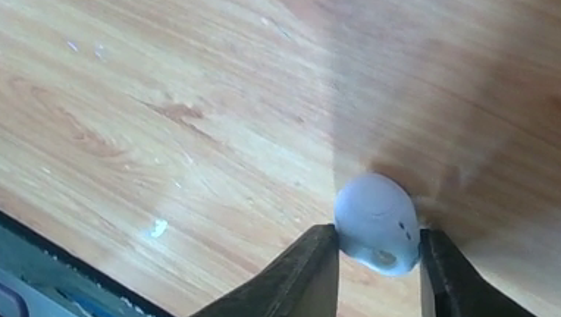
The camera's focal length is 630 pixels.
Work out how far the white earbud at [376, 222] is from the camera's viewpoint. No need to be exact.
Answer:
0.14 m.
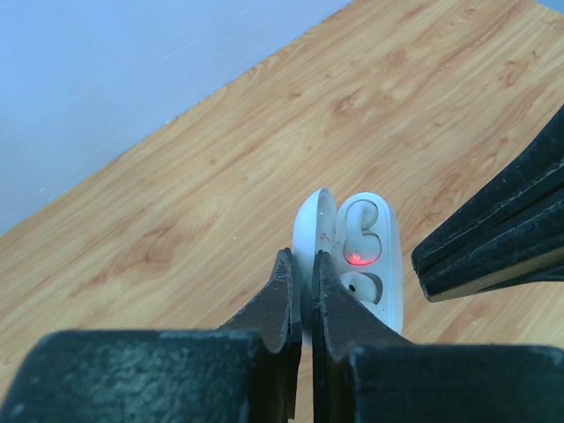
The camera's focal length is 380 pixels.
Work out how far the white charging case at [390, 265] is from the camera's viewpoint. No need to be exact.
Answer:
0.15 m.
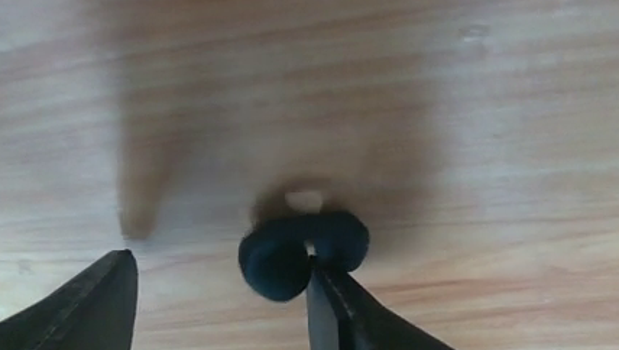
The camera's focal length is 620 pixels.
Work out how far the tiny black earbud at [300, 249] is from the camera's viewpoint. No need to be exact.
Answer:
0.14 m.
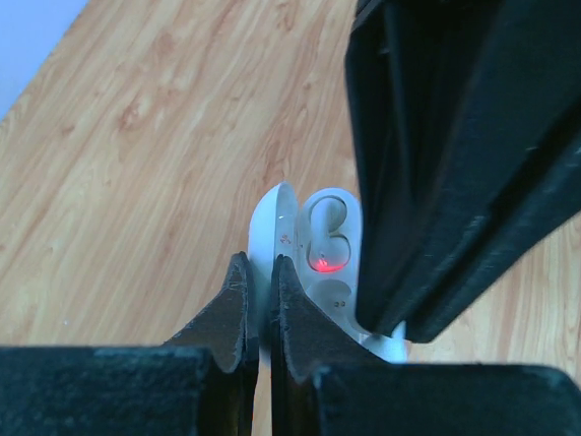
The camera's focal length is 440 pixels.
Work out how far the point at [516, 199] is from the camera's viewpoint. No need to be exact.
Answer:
0.08 m.
